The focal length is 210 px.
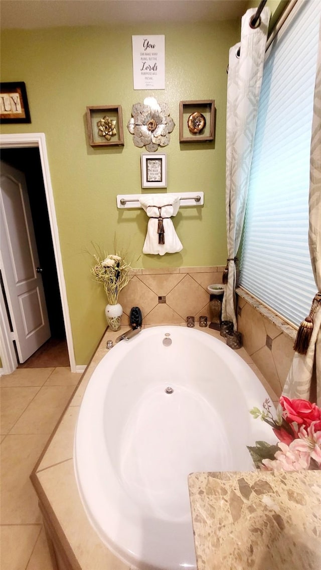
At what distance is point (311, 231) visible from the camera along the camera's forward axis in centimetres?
65

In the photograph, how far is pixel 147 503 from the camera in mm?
837

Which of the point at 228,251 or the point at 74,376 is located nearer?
the point at 228,251

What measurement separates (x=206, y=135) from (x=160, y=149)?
1.08 ft

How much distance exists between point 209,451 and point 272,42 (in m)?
2.11

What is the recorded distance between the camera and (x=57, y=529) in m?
0.55

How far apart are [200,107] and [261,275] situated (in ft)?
4.01

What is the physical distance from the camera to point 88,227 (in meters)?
1.62

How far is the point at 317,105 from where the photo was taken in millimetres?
602

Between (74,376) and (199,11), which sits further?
(74,376)

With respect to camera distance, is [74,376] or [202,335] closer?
[202,335]

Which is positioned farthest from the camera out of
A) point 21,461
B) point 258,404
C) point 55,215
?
point 55,215

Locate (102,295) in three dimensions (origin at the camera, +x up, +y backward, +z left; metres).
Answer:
(-0.09, -1.75, 0.49)

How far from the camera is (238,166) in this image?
4.01 feet

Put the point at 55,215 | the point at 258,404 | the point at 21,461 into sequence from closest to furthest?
the point at 258,404, the point at 21,461, the point at 55,215

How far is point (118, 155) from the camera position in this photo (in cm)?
150

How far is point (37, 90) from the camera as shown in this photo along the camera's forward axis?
1.42 metres

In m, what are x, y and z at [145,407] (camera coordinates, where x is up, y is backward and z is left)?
(-0.81, -1.36, 0.10)

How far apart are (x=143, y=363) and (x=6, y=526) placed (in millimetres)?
966

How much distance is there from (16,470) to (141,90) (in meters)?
2.47

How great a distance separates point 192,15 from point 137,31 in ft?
1.17

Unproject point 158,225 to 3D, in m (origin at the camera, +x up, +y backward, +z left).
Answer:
(0.43, -1.49, 0.01)

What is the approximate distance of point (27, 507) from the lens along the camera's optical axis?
3.32 feet
